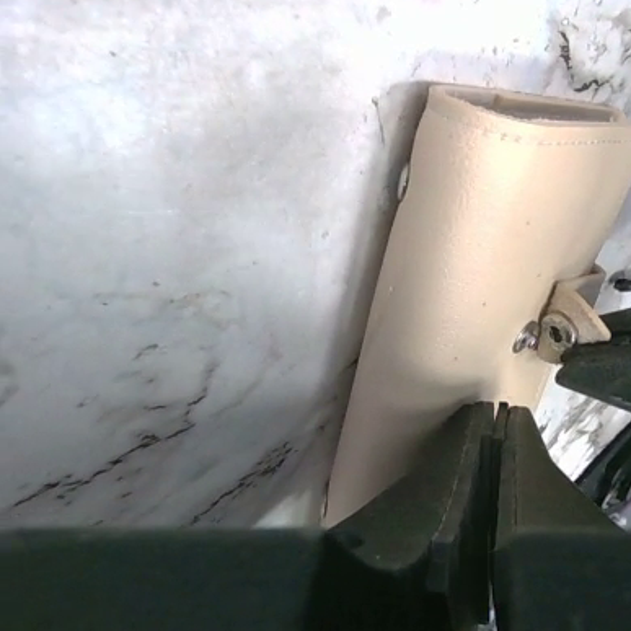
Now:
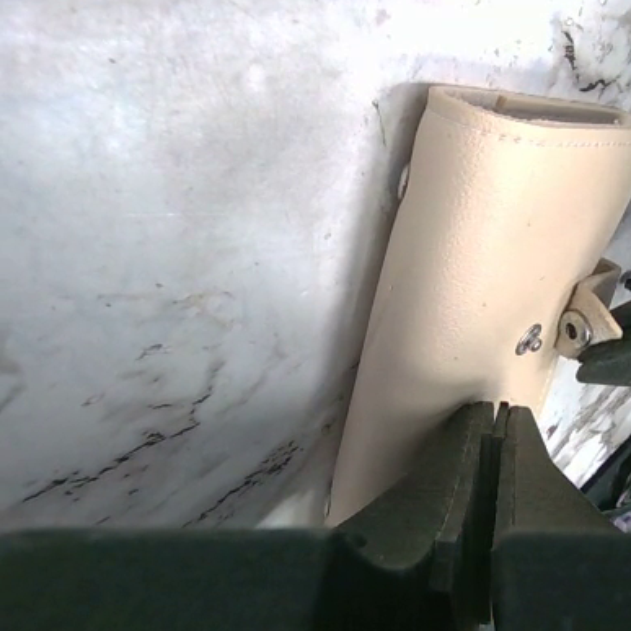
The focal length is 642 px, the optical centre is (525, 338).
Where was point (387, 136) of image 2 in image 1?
[386, 134]
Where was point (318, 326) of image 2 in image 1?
[315, 327]
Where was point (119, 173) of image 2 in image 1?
[118, 169]
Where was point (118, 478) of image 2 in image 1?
[111, 481]
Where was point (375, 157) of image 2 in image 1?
[374, 155]
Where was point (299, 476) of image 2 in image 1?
[293, 478]
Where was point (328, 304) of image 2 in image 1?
[325, 304]
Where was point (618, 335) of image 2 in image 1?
[606, 337]
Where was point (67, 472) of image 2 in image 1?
[60, 475]
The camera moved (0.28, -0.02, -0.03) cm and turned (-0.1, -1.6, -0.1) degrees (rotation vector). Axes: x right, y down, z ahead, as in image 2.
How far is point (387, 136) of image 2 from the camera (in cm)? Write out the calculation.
In image 1: (386, 134)
Lens distortion: small
Without the rotation = (386, 134) rotated by (0.1, 1.6, 0.1) degrees = (405, 134)
Shift in x = 405 - 387 = 18 px
Pixels from centre = 405 - 525 = -120 px
Depth = (focal length * move right - pixels from centre * move ahead) / shift = (642 * 0.28 - (-120) * (-0.03)) / 18 = (179.76 - 3.6) / 18 = 176.16 / 18 = 9.8 cm
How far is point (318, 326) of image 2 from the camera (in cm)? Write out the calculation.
In image 1: (315, 327)
Lens distortion: small
Without the rotation = (315, 327) rotated by (0.1, 1.6, 0.1) degrees = (335, 326)
Shift in x = 335 - 318 = 17 px
Pixels from centre = 335 - 525 = -190 px
Depth = (focal length * move right - pixels from centre * move ahead) / shift = (642 * 0.28 - (-190) * (-0.03)) / 17 = (179.76 - 5.7) / 17 = 174.06 / 17 = 10.2 cm
